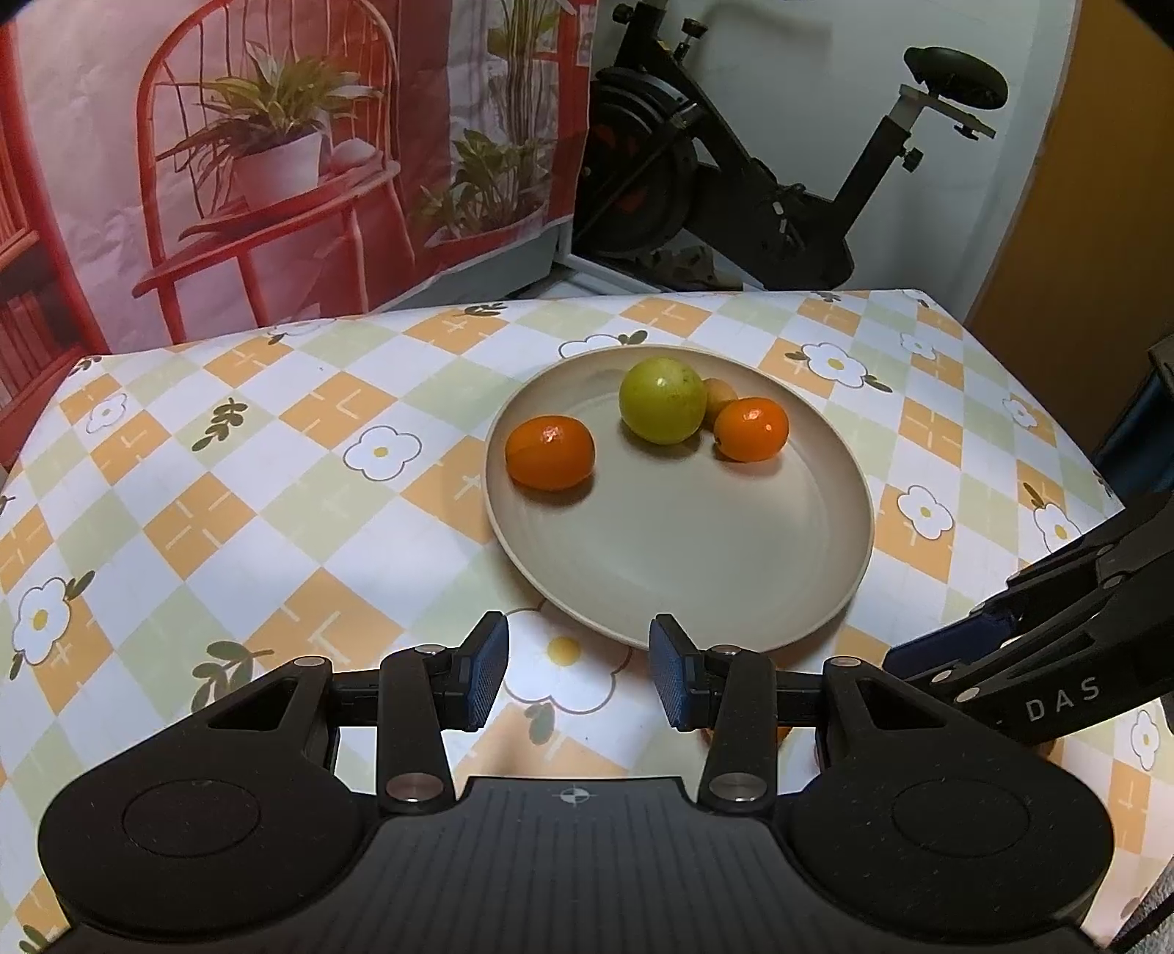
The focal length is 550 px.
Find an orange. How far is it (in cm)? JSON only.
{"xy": [552, 448], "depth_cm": 25.4}
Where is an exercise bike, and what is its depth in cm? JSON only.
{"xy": [646, 187], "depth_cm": 113.4}
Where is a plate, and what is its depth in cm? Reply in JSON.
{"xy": [752, 555], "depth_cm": 25.8}
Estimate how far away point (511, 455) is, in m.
0.258
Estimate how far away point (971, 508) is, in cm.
29.6
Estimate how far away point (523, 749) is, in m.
0.196
